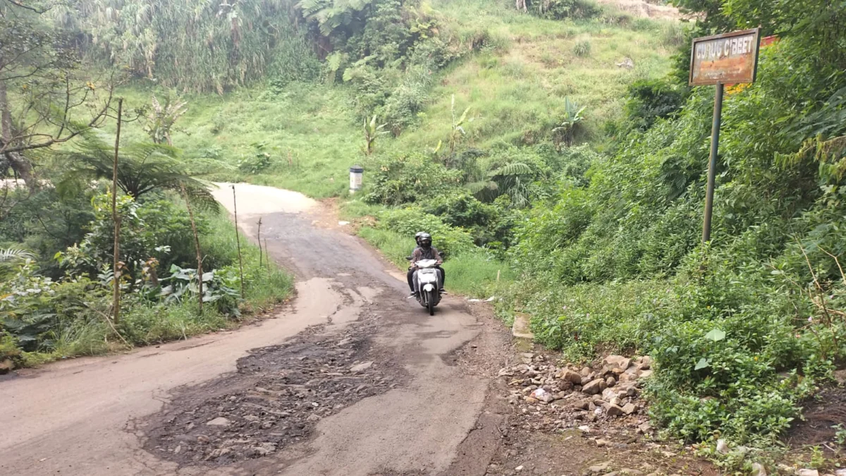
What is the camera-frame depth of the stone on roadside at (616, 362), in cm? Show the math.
Opposite edges: (602, 362), (630, 362)
Physical size across the view ≈ 25.0 cm
Apparent size = 630 - 602 = 28 px
Focal length ≈ 520 px
Distance from the camera = focal length * physical size / apparent size = 520 * 25.0 / 28 = 464.3 cm
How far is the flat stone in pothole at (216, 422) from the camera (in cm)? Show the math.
Opposite edges: (206, 422), (230, 422)
Physical size across the view ≈ 18.6 cm
Apparent size = 230 - 206 = 24 px
Distance from the camera = focal length * physical size / apparent size = 520 * 18.6 / 24 = 403.0 cm
